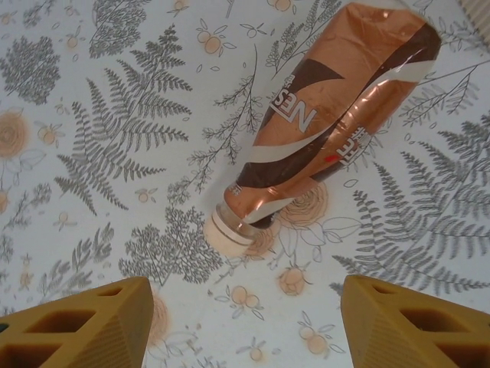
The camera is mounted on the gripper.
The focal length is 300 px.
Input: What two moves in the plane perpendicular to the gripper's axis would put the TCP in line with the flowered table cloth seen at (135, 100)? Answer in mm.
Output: In gripper coordinates, pointing the fingers straight at the flowered table cloth seen at (135, 100) calls for a shift of 87 mm left and 26 mm up.
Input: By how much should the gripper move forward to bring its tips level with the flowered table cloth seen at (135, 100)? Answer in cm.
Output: For the fingertips to be even with the flowered table cloth seen at (135, 100), the arm must advance 17.0 cm.
